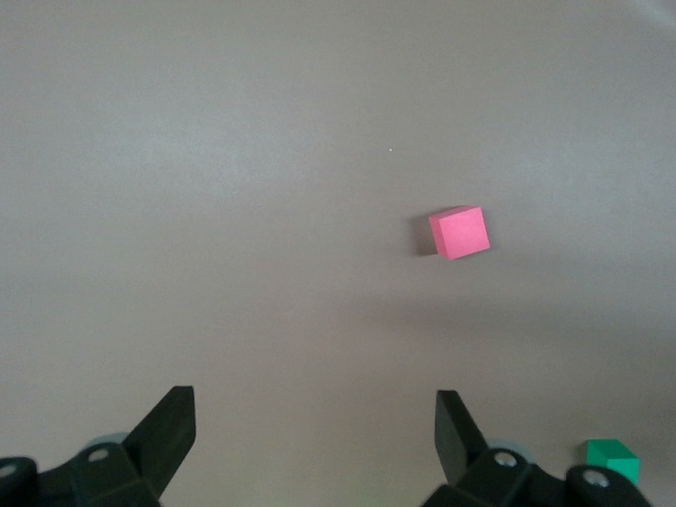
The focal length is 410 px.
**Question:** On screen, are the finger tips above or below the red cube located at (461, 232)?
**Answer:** below

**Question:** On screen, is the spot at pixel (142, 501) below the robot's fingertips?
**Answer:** yes

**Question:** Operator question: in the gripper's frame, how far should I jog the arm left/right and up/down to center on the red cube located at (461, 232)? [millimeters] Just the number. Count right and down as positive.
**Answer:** [172, -62]

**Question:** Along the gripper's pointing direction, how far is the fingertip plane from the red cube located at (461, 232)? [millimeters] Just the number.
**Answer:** 400

